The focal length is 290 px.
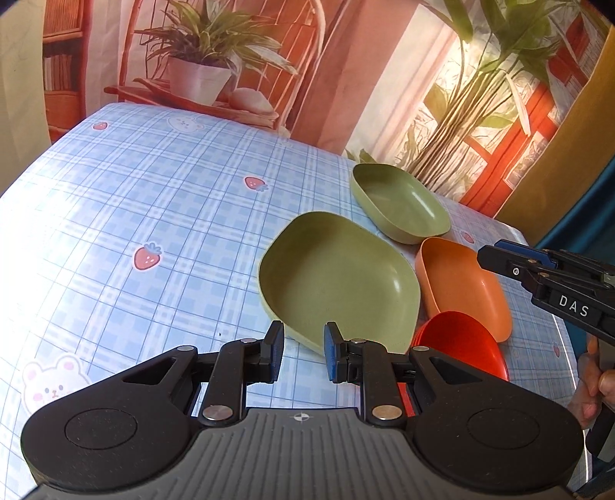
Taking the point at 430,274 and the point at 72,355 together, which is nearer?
the point at 72,355

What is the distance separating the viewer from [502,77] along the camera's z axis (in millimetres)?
342

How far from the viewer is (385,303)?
0.265 metres

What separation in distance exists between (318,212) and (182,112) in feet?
1.034

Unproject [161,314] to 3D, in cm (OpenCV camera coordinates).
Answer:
(-10.8, 4.3, 19.9)

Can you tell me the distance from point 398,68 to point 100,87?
63.1 cm

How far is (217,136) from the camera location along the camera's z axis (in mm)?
371

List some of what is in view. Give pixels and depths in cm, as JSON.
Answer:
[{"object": "large green plate", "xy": [338, 277], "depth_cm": 26.9}, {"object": "red bowl", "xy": [461, 342], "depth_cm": 22.5}, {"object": "orange bowl", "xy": [461, 284], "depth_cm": 32.7}, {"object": "green bowl", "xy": [400, 202], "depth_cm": 40.6}]

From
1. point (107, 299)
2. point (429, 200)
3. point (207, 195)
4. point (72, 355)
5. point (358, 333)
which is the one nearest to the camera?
point (72, 355)

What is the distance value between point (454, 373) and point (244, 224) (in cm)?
24.1

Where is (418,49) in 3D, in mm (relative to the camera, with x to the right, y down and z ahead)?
(193, -349, 356)

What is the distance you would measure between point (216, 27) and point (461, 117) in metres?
0.472

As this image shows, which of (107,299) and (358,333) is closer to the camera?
(107,299)

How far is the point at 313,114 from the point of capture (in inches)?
19.49

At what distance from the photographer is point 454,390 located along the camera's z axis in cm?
6.2

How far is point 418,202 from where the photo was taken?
15.86 inches

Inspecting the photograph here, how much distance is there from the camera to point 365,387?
6.9cm

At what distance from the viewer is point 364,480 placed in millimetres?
40
